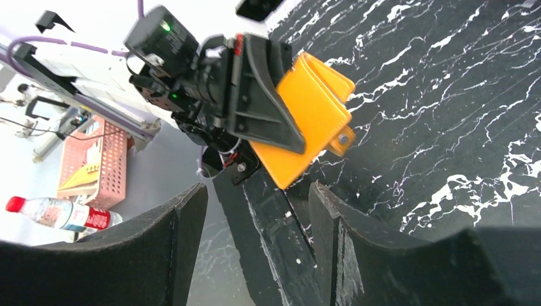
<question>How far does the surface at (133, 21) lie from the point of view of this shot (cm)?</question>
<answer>From the viewpoint of this photo, the surface at (133, 21) is 63.4 cm away.</answer>
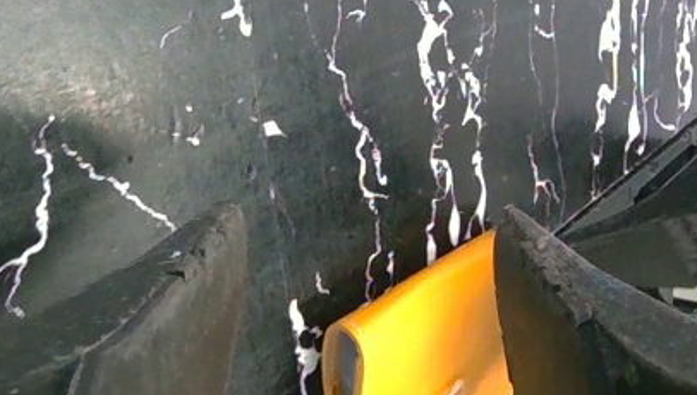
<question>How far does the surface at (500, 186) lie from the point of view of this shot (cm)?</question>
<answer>From the viewpoint of this photo, the surface at (500, 186) is 29.7 cm away.</answer>
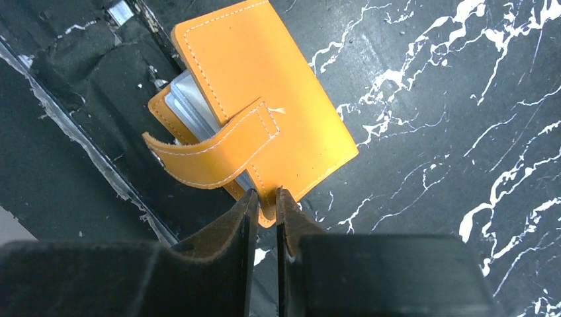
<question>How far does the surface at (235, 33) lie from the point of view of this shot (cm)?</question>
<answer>From the viewpoint of this photo, the surface at (235, 33) is 12.9 cm away.</answer>
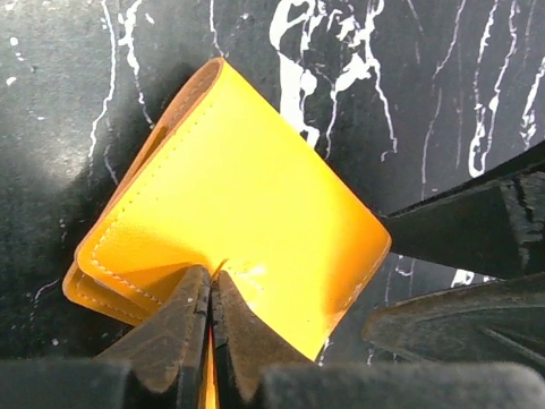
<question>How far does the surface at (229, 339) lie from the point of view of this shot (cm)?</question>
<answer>From the viewpoint of this photo, the surface at (229, 339) is 8.8 cm away.</answer>
